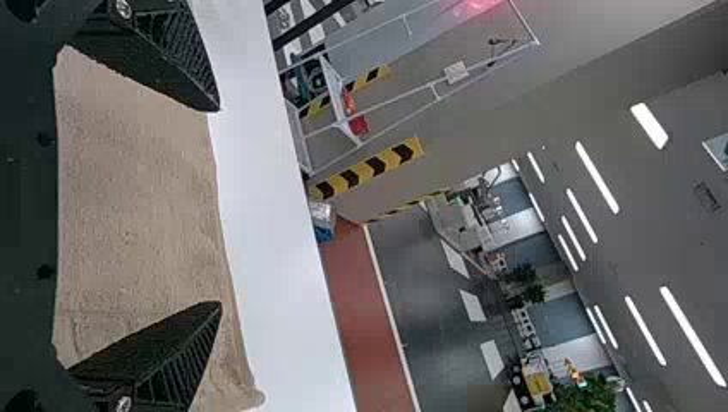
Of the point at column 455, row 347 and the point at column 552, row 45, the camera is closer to the point at column 552, row 45.
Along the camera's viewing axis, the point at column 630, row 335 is 8.28 metres out.
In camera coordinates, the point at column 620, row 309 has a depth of 8.18 metres.
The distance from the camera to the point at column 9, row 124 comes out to 0.10 metres.
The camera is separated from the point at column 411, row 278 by 4.01 metres.
